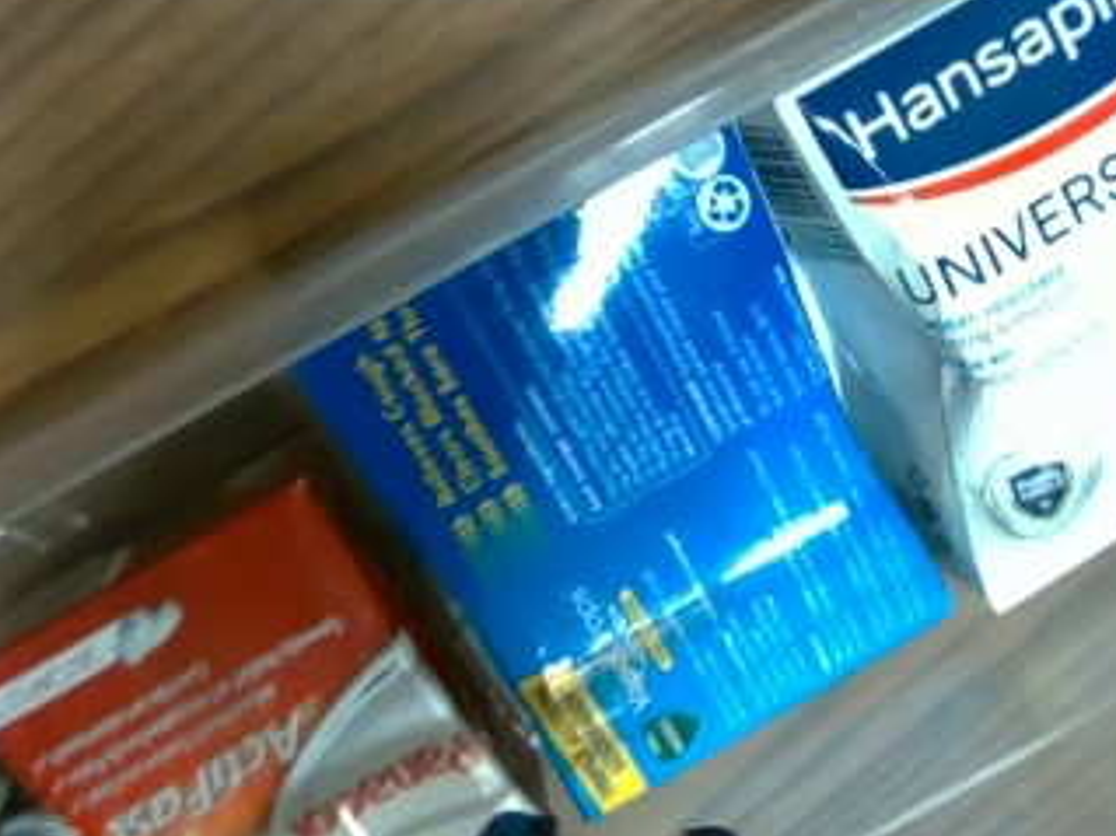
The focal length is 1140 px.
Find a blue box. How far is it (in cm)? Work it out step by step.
Pixel: (585, 418)
Edge pixels: (449, 590), (827, 378)
Size in pixels = √((827 − 449)² + (590 − 378)²) = 433 px
True size ≈ 7.4 cm
Depth = focal length × true size / size in pixels = 1140 × 7.4 / 433 = 19.5 cm
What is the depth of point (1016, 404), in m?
0.187
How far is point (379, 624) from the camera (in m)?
0.197
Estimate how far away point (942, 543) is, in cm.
21.2
